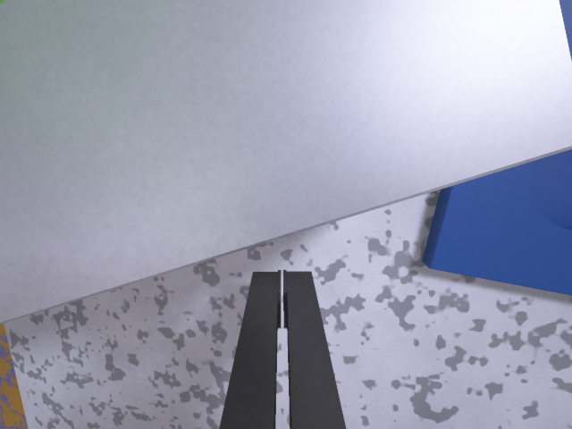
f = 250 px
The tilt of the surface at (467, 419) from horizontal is 0 deg.
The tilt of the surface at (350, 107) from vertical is 90 deg.
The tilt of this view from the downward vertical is 14 deg.
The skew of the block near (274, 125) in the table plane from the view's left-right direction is 20 deg.
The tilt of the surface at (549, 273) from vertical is 90 deg.
